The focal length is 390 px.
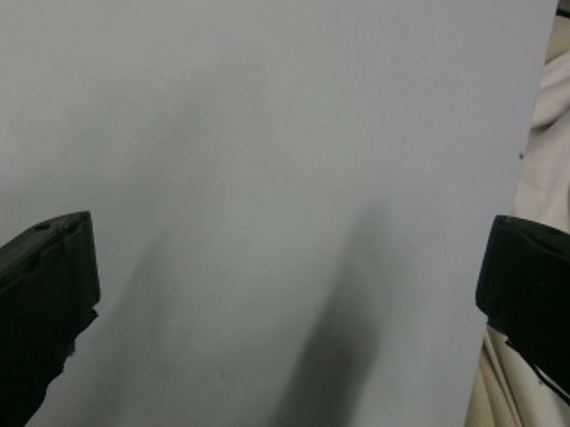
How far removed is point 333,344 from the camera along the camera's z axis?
122 millimetres

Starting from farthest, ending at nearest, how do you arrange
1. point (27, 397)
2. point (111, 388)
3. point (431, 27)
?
point (431, 27) → point (111, 388) → point (27, 397)

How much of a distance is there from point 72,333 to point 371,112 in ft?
0.413

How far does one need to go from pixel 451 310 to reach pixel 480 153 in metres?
0.065

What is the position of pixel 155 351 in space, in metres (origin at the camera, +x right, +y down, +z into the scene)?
(-0.037, 0.039, 0.107)

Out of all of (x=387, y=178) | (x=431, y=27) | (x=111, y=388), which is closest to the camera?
(x=111, y=388)

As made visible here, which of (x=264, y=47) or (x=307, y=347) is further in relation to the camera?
(x=264, y=47)

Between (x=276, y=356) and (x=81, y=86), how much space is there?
0.108 m

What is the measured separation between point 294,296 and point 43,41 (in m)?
0.120

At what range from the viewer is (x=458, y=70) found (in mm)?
171

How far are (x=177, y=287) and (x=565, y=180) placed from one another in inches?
8.21

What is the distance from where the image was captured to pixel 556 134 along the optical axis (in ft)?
0.753

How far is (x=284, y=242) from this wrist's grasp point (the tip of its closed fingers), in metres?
0.013

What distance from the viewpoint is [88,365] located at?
0.101 metres

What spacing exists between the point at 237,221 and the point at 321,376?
5.4 centimetres

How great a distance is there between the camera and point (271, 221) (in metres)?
0.128

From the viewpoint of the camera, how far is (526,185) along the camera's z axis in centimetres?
20.6

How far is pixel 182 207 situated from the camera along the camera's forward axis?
0.397 feet

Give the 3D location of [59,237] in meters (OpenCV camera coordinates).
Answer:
(-0.043, 0.005, 0.069)

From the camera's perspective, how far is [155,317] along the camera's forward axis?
0.109 meters

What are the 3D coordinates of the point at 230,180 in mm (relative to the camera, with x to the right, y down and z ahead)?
(-18, -11, 128)

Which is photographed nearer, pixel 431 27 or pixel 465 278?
pixel 465 278

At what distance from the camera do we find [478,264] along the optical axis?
145 millimetres

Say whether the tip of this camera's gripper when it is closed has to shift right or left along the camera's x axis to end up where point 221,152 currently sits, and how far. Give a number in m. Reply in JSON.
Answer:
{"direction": "left", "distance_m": 0.021}

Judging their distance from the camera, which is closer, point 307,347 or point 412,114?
point 307,347

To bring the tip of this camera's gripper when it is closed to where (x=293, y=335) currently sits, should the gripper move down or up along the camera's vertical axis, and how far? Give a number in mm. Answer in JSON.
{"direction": "down", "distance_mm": 30}

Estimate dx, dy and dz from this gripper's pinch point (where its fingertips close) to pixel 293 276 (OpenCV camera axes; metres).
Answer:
(0.003, 0.013, 0.010)
